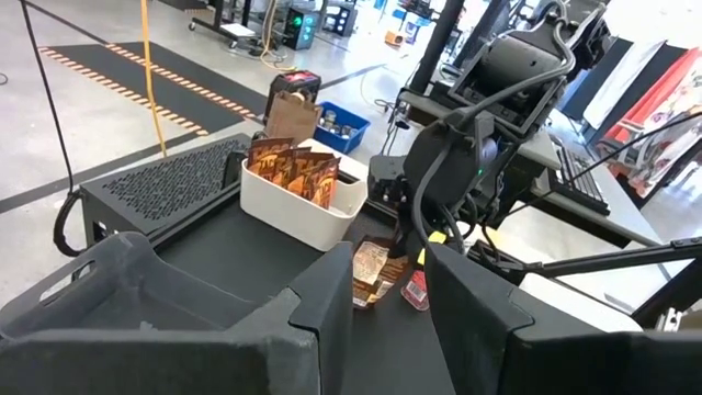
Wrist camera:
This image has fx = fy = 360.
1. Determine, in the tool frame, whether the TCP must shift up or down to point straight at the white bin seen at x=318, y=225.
It's down.
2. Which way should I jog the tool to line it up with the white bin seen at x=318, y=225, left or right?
The answer is left.
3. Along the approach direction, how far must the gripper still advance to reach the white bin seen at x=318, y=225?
Close to 39.8 cm.
